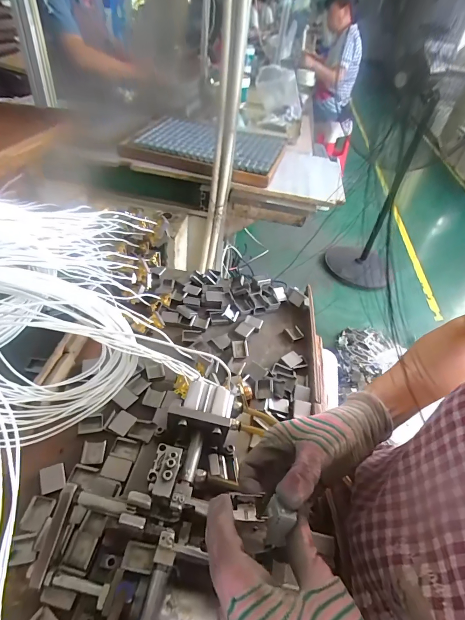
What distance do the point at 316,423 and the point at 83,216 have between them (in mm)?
484

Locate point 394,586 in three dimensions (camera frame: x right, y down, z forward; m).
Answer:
(0.112, 0.191, 0.234)

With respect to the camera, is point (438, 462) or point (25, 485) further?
point (25, 485)

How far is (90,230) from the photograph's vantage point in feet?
1.907

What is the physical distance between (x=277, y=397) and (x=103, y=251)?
1.252 ft

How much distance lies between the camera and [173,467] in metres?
0.351

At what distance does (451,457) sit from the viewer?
0.785ft

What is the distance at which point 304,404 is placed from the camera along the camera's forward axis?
0.521 metres

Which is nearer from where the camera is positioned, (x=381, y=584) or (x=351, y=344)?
(x=381, y=584)

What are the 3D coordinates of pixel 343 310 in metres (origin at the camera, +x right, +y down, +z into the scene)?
(0.662, 0.003, 2.064)

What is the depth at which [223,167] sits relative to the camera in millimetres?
1027

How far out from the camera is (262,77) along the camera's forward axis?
1930mm

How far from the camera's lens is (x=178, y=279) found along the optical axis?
0.726 meters

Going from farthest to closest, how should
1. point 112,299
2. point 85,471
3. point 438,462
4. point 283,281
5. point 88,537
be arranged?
point 283,281 → point 112,299 → point 85,471 → point 88,537 → point 438,462

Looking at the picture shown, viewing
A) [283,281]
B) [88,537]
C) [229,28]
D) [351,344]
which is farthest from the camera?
[283,281]

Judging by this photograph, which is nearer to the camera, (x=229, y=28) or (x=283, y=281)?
(x=229, y=28)

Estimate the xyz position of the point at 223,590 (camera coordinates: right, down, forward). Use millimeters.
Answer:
(-6, 178, 212)

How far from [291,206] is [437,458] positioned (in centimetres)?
94.3

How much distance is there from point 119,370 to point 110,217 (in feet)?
0.989

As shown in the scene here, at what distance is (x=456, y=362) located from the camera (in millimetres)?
399

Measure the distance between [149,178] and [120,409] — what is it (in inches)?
31.67

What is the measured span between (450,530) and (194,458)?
0.245 metres

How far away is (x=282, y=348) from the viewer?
0.630 m
